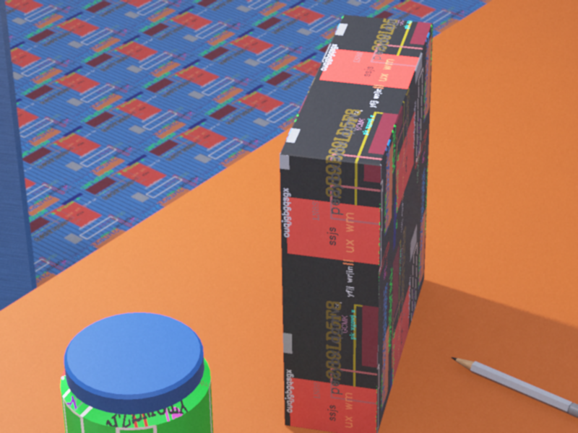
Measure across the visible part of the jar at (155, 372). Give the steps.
Physical size ≈ 8.7 cm
Endpoints: (63, 372), (209, 372)
Size in the image = 209 − 63 = 146 px
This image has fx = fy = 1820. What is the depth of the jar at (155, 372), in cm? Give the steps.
Distance = focal length × physical size / size in the image = 1820 × 8.7 / 146 = 108.5 cm
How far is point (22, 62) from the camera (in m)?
3.372
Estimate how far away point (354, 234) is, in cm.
108.6
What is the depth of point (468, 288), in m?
1.308
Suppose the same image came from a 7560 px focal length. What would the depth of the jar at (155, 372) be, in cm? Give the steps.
Distance = focal length × physical size / size in the image = 7560 × 8.7 / 146 = 450.5 cm
